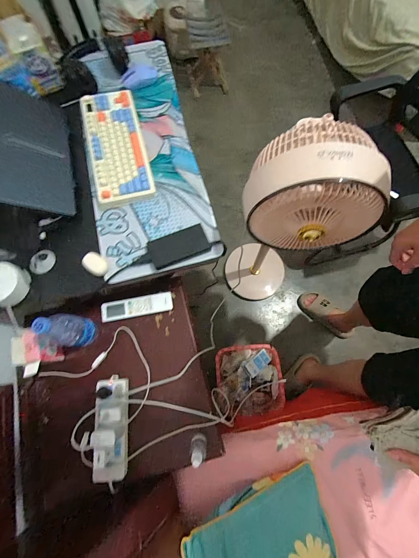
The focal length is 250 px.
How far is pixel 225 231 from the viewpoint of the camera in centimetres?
146.0

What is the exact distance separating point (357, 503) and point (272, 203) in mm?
790

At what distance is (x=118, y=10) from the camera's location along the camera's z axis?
4.346ft

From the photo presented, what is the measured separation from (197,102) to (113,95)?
1130 millimetres

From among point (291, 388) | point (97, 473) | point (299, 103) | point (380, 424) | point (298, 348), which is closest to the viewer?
point (380, 424)

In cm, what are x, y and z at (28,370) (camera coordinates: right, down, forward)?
(-40.4, 20.4, 56.7)

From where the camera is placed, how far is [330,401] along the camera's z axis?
0.844 metres

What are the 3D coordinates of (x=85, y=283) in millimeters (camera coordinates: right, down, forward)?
(-323, 11, 662)

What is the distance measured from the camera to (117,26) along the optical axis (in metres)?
1.386

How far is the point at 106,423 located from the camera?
0.555m

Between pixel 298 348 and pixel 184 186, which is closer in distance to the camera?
pixel 184 186

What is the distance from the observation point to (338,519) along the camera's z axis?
0.642 m

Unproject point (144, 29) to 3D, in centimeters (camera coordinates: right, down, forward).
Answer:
(-35.9, -136.9, 139.2)

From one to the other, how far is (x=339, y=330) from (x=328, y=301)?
146 millimetres

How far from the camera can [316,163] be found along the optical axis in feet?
1.329

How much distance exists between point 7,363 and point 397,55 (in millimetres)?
1933

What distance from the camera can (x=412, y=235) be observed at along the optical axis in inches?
19.77

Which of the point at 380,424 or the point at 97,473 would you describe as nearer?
the point at 380,424

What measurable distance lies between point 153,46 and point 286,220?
723 mm

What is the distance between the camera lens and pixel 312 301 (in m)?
1.244

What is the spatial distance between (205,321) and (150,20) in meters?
1.615

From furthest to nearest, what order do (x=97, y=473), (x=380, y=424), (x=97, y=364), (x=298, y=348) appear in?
(x=298, y=348), (x=97, y=364), (x=97, y=473), (x=380, y=424)

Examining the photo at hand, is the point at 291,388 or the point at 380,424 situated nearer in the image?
the point at 380,424
